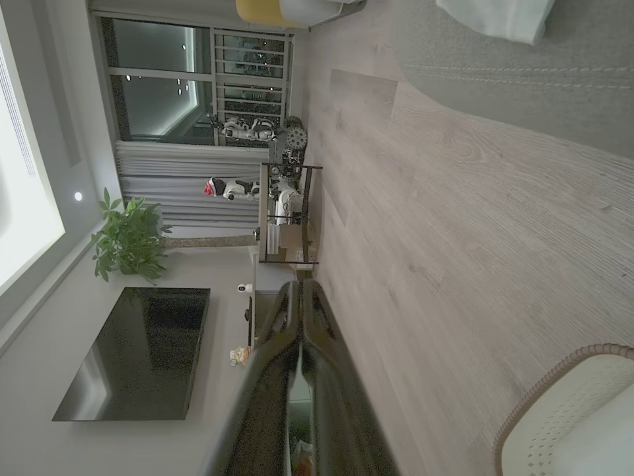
Okay, how far behind pixel x=20, y=327 does pixel x=163, y=167 sit? Use feet. A rough figure will do. -> 5
Camera-to-pixel x=343, y=118 range? Use feet. A rough figure will do. -> 6
Quick one: depth of pixel x=286, y=225? Use feet. A rough figure will do. -> 9
Has pixel x=549, y=82 got more than 0.38ft of space between it and the camera? True or false? -> True
Looking at this photo, would you say pixel x=186, y=110 is nearer to the camera than pixel x=592, y=196? True or false? -> False
